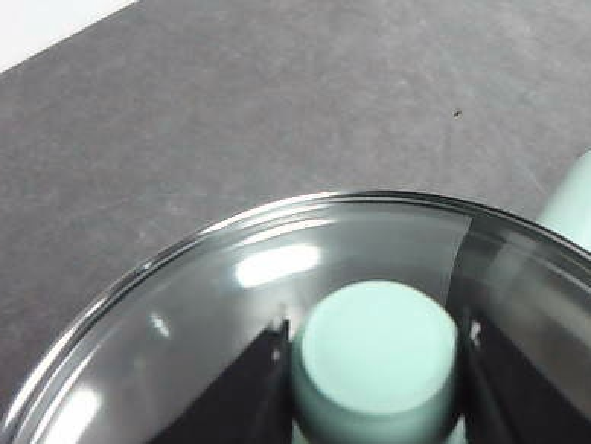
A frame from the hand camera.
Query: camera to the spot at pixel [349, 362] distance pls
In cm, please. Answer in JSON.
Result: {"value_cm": 11.5}
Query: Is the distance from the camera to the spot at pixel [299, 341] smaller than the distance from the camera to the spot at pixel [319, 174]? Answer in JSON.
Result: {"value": true}
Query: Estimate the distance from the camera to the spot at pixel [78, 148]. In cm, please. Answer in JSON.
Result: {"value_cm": 44.6}
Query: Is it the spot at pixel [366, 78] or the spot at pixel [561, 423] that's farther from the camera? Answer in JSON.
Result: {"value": "spot at pixel [366, 78]"}
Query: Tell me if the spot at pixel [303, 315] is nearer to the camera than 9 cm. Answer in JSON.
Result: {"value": false}
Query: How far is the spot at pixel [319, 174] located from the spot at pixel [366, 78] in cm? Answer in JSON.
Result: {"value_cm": 10.4}
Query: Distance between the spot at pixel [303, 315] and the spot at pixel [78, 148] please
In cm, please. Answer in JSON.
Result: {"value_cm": 30.1}
